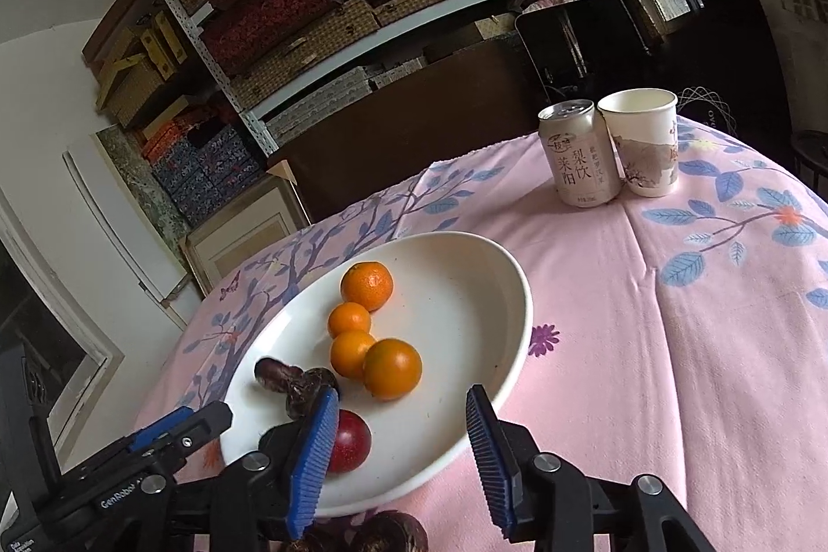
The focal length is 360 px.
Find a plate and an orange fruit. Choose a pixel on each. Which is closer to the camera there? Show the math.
Plate: pixel (460, 305), depth ~ 27.0 cm
Orange fruit: pixel (393, 368), depth ~ 21.8 cm
Comparison: 21.8 < 27.0
Answer: orange fruit
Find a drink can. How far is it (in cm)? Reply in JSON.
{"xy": [574, 131], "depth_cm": 24.6}
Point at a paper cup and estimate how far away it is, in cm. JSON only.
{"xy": [638, 116], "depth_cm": 20.2}
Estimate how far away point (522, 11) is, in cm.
80.8
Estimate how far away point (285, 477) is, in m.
0.07
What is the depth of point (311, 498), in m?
0.08
